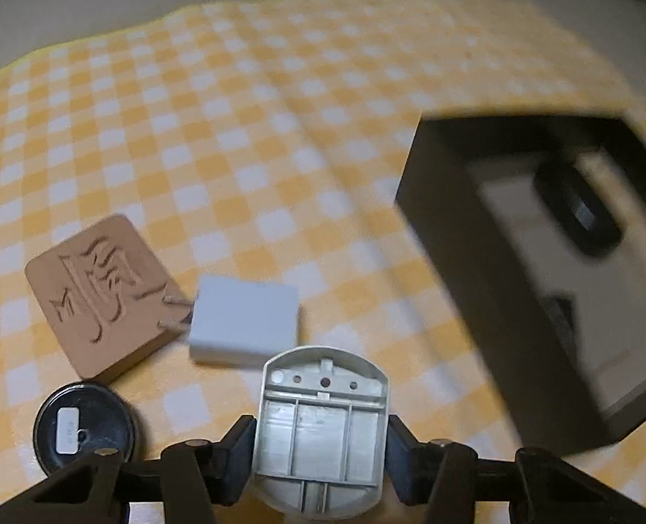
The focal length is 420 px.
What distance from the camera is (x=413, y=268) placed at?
232 millimetres

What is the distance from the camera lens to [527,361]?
167 mm

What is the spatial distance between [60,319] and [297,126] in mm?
197

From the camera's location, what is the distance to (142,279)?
0.190 meters

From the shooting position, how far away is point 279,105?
0.963 ft

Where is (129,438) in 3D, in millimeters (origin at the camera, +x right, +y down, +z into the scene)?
(-80, 69, 145)

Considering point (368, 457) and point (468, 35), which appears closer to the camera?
point (368, 457)

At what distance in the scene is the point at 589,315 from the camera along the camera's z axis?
226 millimetres

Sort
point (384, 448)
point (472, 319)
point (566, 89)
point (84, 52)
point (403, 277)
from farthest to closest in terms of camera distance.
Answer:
1. point (566, 89)
2. point (84, 52)
3. point (403, 277)
4. point (472, 319)
5. point (384, 448)

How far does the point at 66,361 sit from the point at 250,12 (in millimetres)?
371

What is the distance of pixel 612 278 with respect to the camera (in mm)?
245

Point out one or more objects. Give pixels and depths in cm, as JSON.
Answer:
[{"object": "white plug adapter", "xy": [242, 320], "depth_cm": 17.6}, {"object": "yellow-and-white checked cloth", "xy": [221, 106], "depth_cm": 28.8}, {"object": "round black disc", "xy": [83, 432], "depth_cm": 14.2}, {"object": "grey ribbed plastic cover", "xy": [320, 432], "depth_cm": 13.1}, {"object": "black open-topped box", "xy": [464, 278], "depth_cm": 20.5}, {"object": "carved wooden tile", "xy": [103, 292], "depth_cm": 18.0}]

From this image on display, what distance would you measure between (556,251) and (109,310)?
0.268 m

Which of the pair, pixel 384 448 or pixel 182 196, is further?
pixel 182 196

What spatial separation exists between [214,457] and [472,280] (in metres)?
0.149

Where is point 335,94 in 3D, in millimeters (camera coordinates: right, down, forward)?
(10, -133, 311)

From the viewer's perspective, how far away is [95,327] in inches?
6.61

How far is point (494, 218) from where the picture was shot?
170 mm
